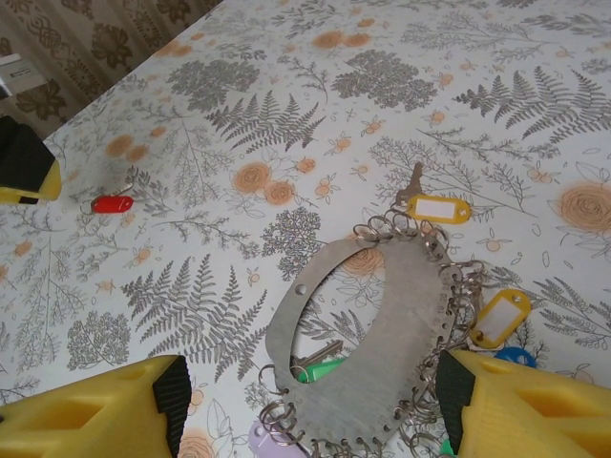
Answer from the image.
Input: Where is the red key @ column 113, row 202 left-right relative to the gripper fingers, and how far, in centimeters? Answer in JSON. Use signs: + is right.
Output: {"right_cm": -21.4}
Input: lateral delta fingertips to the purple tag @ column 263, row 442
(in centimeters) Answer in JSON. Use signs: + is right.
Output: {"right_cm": -3.0}
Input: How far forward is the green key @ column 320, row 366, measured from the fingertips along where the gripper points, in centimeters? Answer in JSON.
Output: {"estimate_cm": 12.4}
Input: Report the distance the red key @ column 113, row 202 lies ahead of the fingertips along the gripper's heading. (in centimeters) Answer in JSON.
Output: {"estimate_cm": 31.5}
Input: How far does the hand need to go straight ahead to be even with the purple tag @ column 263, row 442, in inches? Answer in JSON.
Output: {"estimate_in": 3.6}
